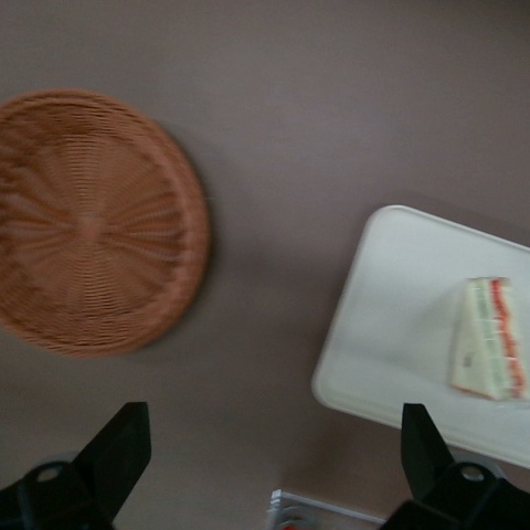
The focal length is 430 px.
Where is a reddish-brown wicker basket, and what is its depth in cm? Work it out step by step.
Position in the image: (83, 226)
Edge pixels: (82, 92), (82, 354)
Span in pixels = 354 − 92 = 262 px
True span ≈ 28.7 cm
Depth = focal length × true span ÷ span in pixels = 430 × 28.7 ÷ 262 = 47.1 cm
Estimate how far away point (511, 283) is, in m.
0.511
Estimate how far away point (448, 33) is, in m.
0.464
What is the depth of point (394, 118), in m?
0.483
